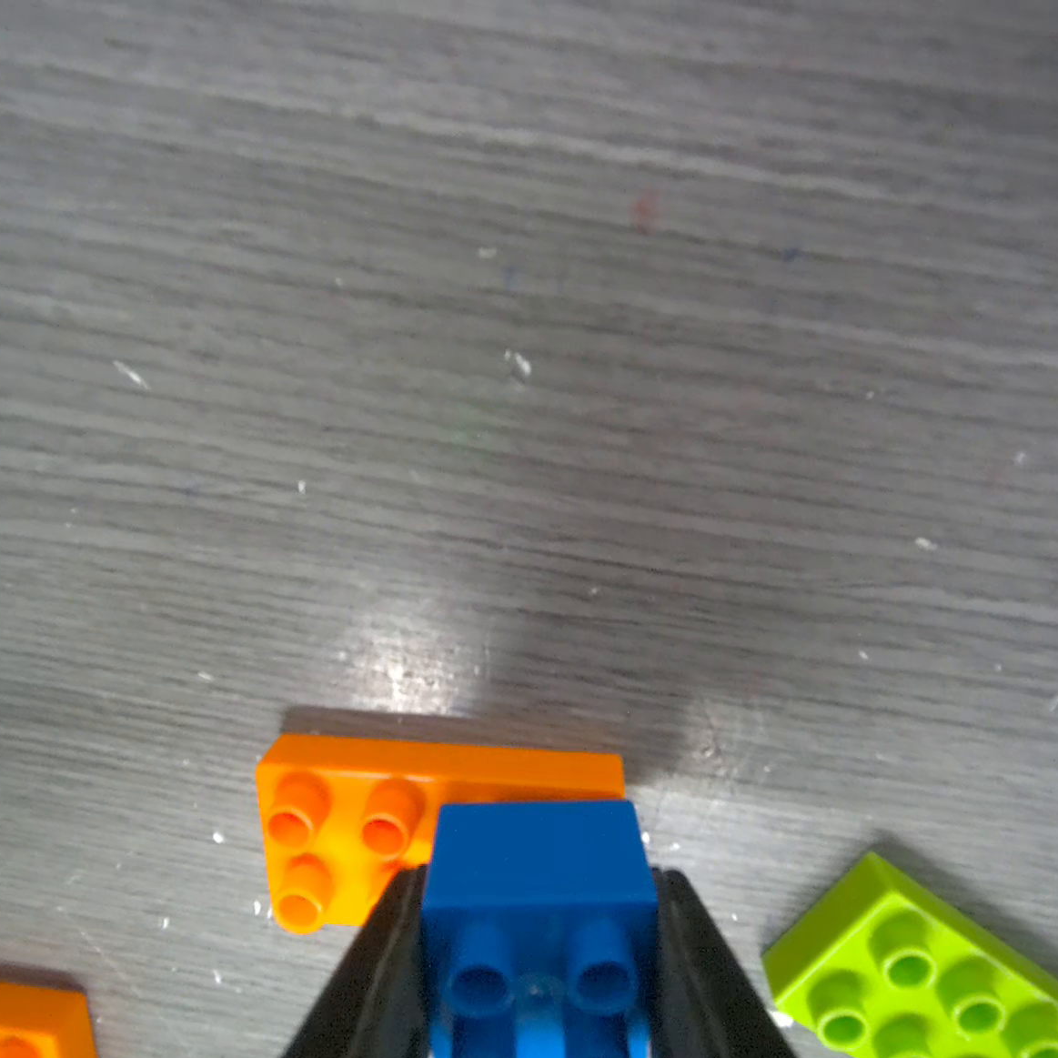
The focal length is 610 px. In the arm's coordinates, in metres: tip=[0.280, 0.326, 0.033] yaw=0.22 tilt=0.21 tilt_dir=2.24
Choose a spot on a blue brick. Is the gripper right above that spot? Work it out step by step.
Blue brick: at (538, 915)
Where the gripper would land: (562, 898)
Offset right in the image ≈ -0.002 m
Offset up in the image ≈ 0.008 m, after correcting for the viewing angle (in raw pixels, the point is below the landing spot)
Image right, in the arm's axes = (cos(yaw), sin(yaw)) = (cos(0.22), sin(0.22)) = (0.976, 0.218)
Image up, in the arm's axes = (-sin(yaw), cos(yaw)) = (-0.218, 0.976)
Move = offset right * image right + offset up * image up = -0.002 * (0.976, 0.218) + 0.008 * (-0.218, 0.976) = (-0.004, 0.007) m
Goal = tip + move = (0.280, 0.326) + (-0.004, 0.007) = (0.276, 0.333) m
Distance to move = sqrt((-0.004)^2 + 0.007^2) = 0.008 m
Lined up (within 0.02 m)? 0.008 < 0.02, so yes
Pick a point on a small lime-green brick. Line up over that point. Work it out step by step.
Small lime-green brick: at (895, 980)
Where the gripper would land: (562, 898)
Offset right in the image ≈ 0.056 m
Offset up in the image ≈ -0.020 m
Image right, in the arm's axes = (cos(yaw), sin(yaw)) = (cos(0.22), sin(0.22)) = (0.976, 0.218)
Image up, in the arm's axes = (-sin(yaw), cos(yaw)) = (-0.218, 0.976)
Move = offset right * image right + offset up * image up = 0.056 * (0.976, 0.218) + (-0.020) * (-0.218, 0.976) = (0.059, -0.007) m
Goal = tip + move = (0.280, 0.326) + (0.059, -0.007) = (0.339, 0.319) m
Distance to move = sqrt(0.059^2 + (-0.007)^2) = 0.059 m
Already lined up (within 0.02 m)? 0.059 >= 0.02, so no
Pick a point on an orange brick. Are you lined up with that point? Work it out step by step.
Orange brick: at (349, 798)
Where the gripper would land: (562, 898)
Offset right in the image ≈ -0.037 m
Offset up in the image ≈ 0.007 m
Image right, in the arm's axes = (cos(yaw), sin(yaw)) = (cos(0.22), sin(0.22)) = (0.976, 0.218)
Image up, in the arm's axes = (-sin(yaw), cos(yaw)) = (-0.218, 0.976)
Move = offset right * image right + offset up * image up = -0.037 * (0.976, 0.218) + 0.007 * (-0.218, 0.976) = (-0.038, -0.001) m
Goal = tip + move = (0.280, 0.326) + (-0.038, -0.001) = (0.242, 0.325) m
Distance to move = sqrt((-0.038)^2 + (-0.001)^2) = 0.038 m
Lined up (within 0.02 m)? 0.038 >= 0.02, so no
